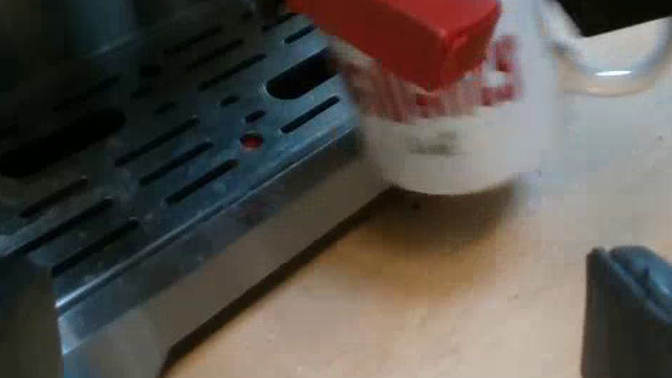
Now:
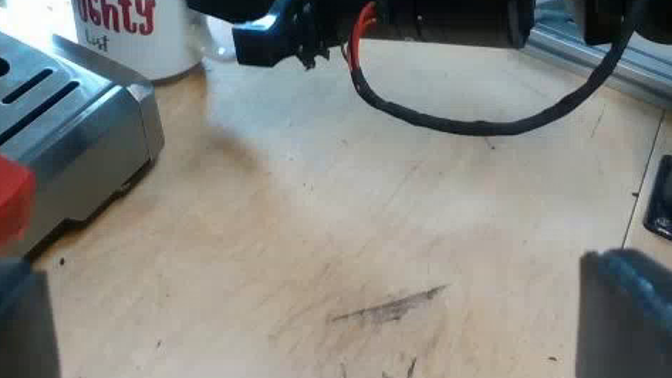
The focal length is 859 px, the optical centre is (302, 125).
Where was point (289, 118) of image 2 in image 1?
[659, 98]
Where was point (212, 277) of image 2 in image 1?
[574, 244]
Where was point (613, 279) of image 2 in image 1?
on the gripper
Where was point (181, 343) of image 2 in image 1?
[541, 302]
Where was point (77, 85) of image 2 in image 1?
hidden
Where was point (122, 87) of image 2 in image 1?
hidden
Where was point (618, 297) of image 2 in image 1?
on the gripper
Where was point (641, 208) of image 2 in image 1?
out of view
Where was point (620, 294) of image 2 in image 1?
on the gripper
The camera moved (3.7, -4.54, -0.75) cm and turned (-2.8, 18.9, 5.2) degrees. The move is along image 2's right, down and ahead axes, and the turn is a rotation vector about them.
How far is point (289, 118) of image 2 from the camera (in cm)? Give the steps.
Same point in image 1: (659, 98)
Lens distortion: small
Corrected for the turn = (659, 98) rotated by (2.8, -18.9, -5.2) degrees = (353, 42)
Shift in y = 42 - 118 = -76 px
Pixels from centre = 42 - 125 = -83 px
Depth = (focal length · move down - pixels from centre · move ahead) / shift = (859 · (-4.54) - (-83) · (-0.75)) / (-76) = (-3899.86 - 62.25) / (-76) = -3962.11 / (-76) = 52.1 cm
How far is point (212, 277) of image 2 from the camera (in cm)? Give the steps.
Same point in image 1: (574, 244)
Lens distortion: small
Corrected for the turn = (574, 244) rotated by (2.8, -18.9, -5.2) degrees = (289, 185)
Shift in y = 185 - 277 = -92 px
Pixels from centre = 185 - 125 = 60 px
Depth = (focal length · move down - pixels from centre · move ahead) / shift = (859 · (-4.54) - 60 · (-0.75)) / (-92) = (-3899.86 - (-45)) / (-92) = -3854.86 / (-92) = 41.9 cm
